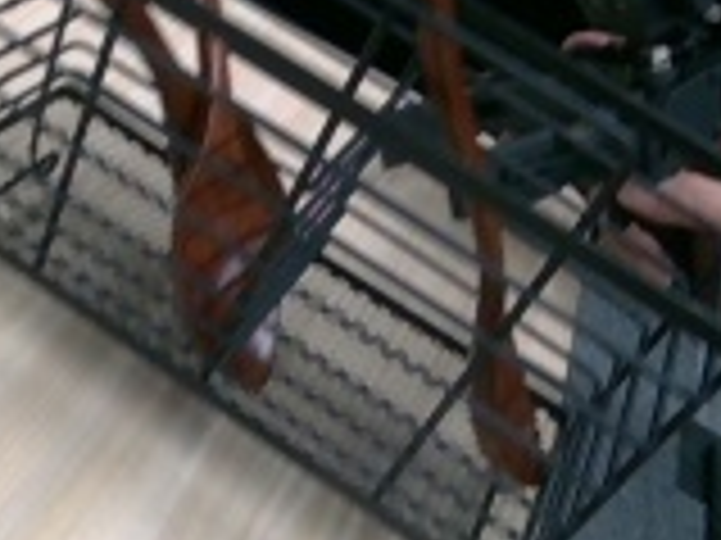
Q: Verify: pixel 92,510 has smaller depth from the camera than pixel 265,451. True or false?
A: true
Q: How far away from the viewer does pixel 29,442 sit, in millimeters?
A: 260 millimetres or so.
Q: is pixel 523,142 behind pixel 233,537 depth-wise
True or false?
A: true
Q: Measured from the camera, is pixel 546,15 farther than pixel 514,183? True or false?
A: true
